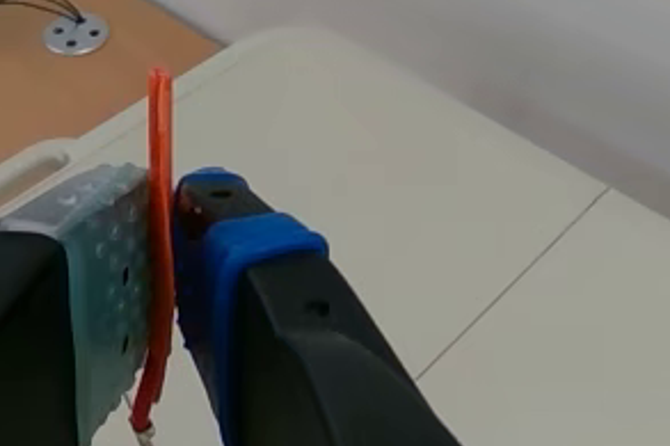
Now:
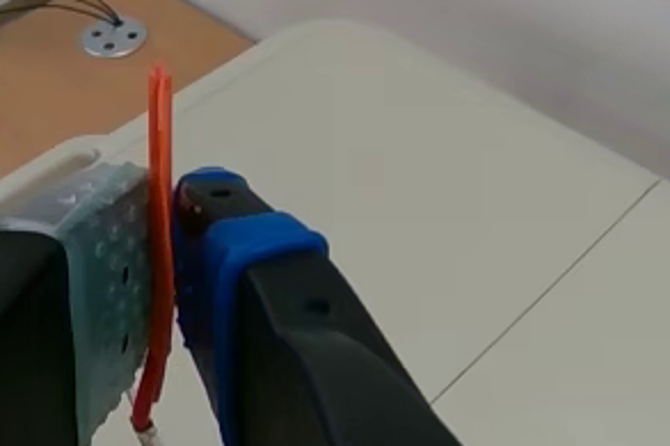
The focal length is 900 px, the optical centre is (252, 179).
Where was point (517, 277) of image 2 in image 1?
[473, 282]
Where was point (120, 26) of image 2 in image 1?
[82, 23]
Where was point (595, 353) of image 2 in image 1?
[545, 355]
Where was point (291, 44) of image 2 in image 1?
[256, 51]
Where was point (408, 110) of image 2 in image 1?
[369, 118]
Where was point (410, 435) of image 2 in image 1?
on the gripper
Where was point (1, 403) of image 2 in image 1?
on the gripper
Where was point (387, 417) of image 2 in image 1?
on the gripper
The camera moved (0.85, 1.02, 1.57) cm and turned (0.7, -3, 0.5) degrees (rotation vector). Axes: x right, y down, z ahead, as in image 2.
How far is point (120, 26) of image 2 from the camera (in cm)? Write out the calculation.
Match in image 1: (82, 23)
Lens distortion: small
Without the rotation = (82, 23) rotated by (-0.7, 3, -0.5) degrees = (129, 37)
Disparity in y = 37 - 26 = 11 px
Pixels from centre = 37 - 179 = -142 px
Depth = (focal length * move down - pixels from centre * move ahead) / disparity = (900 * 1.02 - (-142) * 1.57) / 11 = (918 - (-222.94)) / 11 = 1140.94 / 11 = 103.7 cm
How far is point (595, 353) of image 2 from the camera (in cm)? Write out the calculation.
Match in image 1: (545, 355)
Lens distortion: small
Without the rotation = (545, 355) rotated by (-0.7, 3, -0.5) degrees = (600, 367)
Disparity in y = 367 - 353 = 14 px
Pixels from centre = 367 - 179 = 188 px
Depth = (focal length * move down - pixels from centre * move ahead) / disparity = (900 * 1.02 - 188 * 1.57) / 14 = (918 - 295.16) / 14 = 622.84 / 14 = 44.5 cm
